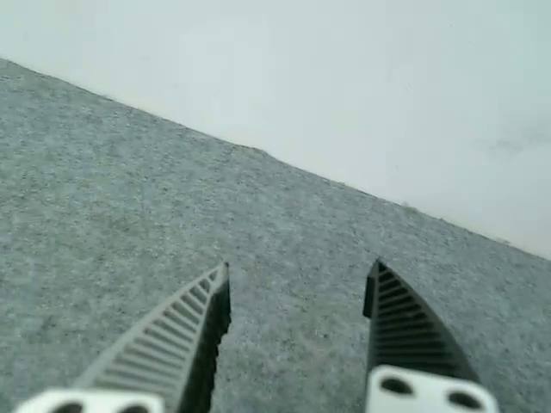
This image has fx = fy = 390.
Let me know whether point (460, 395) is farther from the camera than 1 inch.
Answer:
yes
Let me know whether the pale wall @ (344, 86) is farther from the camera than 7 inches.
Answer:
yes
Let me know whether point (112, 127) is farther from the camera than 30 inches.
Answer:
no
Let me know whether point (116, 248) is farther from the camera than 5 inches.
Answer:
yes
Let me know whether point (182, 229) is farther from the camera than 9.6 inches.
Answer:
yes
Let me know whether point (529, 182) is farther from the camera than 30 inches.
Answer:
no
